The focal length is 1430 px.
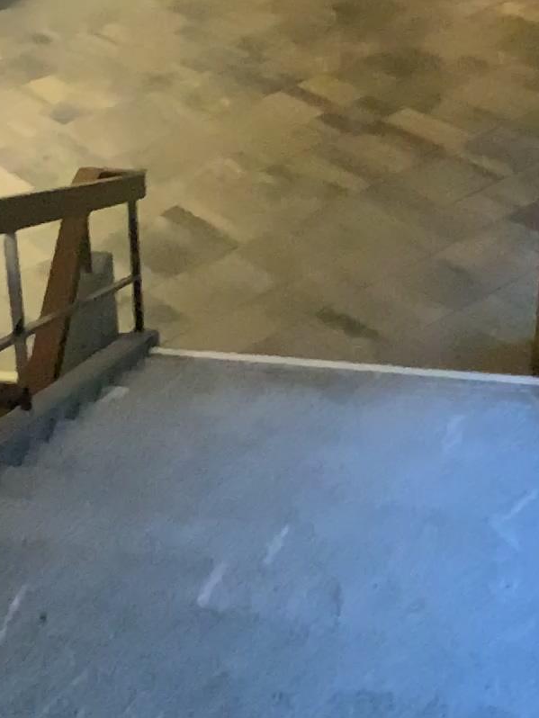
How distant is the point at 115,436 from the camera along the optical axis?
4.91 m

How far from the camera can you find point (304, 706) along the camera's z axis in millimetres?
2903

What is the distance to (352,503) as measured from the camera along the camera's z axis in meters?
4.34

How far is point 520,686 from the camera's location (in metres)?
3.09

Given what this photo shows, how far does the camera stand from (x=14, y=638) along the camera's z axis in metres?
3.13

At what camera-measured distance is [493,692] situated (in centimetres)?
304

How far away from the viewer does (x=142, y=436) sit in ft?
16.2

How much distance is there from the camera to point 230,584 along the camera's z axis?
3.57m
